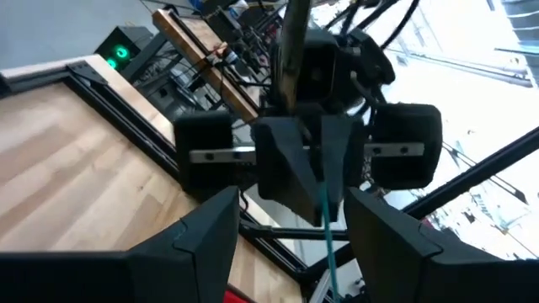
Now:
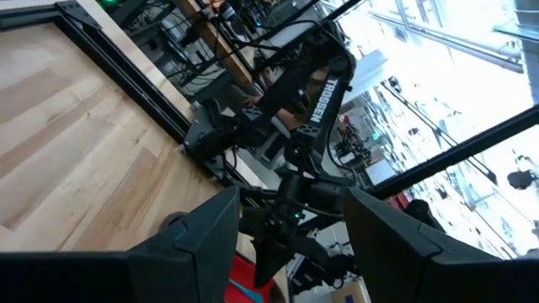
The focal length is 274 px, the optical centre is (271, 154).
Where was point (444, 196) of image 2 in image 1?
[471, 220]
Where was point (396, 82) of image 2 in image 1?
hidden
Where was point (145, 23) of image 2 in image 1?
[156, 74]
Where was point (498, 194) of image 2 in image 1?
[530, 214]
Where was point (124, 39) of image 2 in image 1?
[130, 91]
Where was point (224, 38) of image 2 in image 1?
[229, 80]
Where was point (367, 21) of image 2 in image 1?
hidden
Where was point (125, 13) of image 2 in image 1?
[136, 67]
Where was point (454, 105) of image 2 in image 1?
[466, 124]
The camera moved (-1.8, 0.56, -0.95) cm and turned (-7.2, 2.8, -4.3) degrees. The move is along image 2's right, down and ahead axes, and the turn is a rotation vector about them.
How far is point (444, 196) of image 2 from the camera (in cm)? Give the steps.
Same point in image 1: (471, 220)
Lens distortion: small
Without the rotation = (471, 220) rotated by (7.2, -2.8, 4.3) degrees = (443, 196)
Shift in x = 443 − 444 = -1 px, too small to triangulate
Estimated depth ≈ 405.5 cm
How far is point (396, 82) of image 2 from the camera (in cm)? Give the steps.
Same point in image 1: hidden, so can't triangulate
Estimated depth ≈ 480.1 cm
